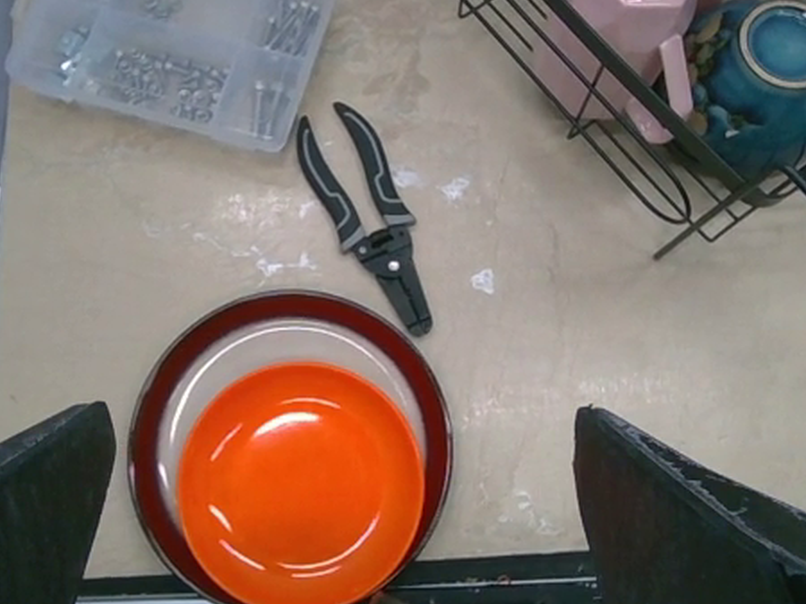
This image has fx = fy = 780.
(1) Should the operator aim the camera further left or right to push the dark red-rimmed plate located at 282,318 out of the frame sooner?
Solution: Right
(2) Suppose the dark red-rimmed plate located at 282,318 gets bumped rightward in the photo. Does that move it toward the centre?
Solution: Yes
